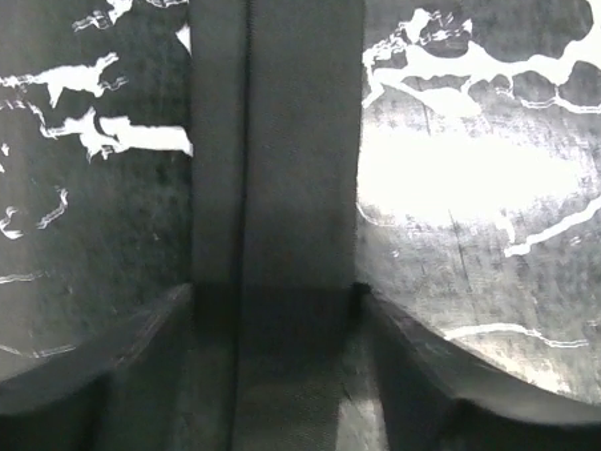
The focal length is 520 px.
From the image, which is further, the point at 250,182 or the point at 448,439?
the point at 250,182

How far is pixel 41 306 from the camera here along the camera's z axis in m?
0.15

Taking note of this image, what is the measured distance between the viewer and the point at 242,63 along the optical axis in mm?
142

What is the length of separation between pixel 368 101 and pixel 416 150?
1.9 cm

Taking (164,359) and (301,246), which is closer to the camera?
(164,359)

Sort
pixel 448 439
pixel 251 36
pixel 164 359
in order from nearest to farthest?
pixel 448 439, pixel 164 359, pixel 251 36

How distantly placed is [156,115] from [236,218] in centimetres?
3.7

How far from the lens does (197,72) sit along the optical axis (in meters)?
0.14

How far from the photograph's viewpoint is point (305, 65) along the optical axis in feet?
0.46

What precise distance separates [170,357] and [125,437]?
0.03m

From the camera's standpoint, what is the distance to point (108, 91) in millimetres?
144

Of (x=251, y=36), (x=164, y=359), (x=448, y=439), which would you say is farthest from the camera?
(x=251, y=36)

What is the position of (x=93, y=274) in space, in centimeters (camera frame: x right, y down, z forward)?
(-6.1, 1.4, 15.0)

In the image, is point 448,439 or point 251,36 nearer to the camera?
point 448,439

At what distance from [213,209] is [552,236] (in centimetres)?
9.8

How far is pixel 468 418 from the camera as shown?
0.234ft

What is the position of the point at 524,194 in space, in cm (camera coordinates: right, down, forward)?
(6.4, -0.9, 15.1)

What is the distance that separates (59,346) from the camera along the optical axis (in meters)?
0.15

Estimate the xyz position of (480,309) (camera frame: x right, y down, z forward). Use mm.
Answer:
(53, 25, 154)

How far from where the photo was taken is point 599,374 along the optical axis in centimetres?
15.8

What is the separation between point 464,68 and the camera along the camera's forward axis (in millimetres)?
146

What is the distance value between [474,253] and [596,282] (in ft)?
0.12

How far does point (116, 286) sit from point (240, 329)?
0.04 metres
